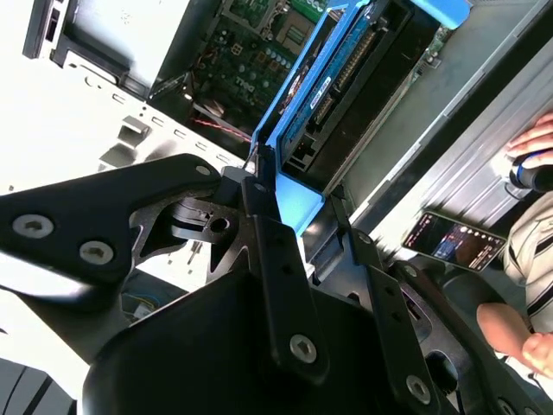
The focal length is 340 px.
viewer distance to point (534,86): 18 in
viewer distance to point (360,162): 18 in
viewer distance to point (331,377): 3 in
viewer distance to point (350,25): 6 in
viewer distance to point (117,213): 3 in
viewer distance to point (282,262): 3 in
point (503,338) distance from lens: 27 in
